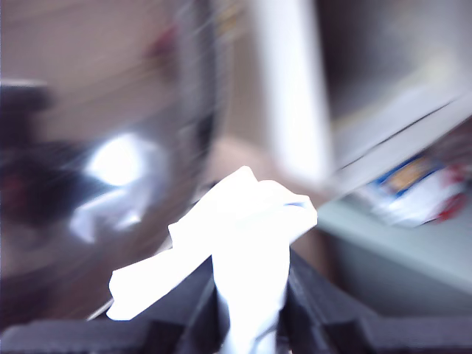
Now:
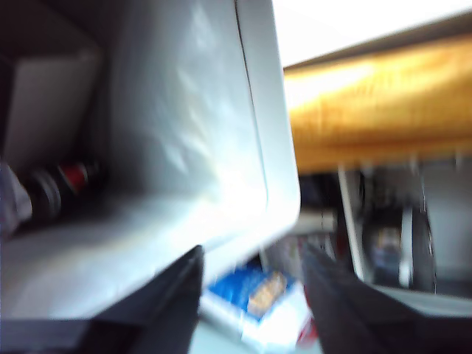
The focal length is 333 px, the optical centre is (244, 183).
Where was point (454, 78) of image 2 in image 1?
out of view
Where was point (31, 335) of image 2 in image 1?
on the gripper
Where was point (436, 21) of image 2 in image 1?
out of view
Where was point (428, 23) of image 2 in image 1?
out of view
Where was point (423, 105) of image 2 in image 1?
out of view
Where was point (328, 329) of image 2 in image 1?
on the gripper
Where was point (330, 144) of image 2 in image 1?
out of view
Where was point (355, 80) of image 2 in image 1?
out of view
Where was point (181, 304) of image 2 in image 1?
on the gripper
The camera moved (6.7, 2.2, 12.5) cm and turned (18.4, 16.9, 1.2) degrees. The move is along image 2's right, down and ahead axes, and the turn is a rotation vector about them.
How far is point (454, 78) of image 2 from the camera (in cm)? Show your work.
Same point in image 1: out of view, so can't triangulate
Estimated depth ~ 44.7 cm
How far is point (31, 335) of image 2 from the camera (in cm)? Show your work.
Same point in image 1: it moves with the camera, so can't triangulate
Estimated depth ~ 5.5 cm
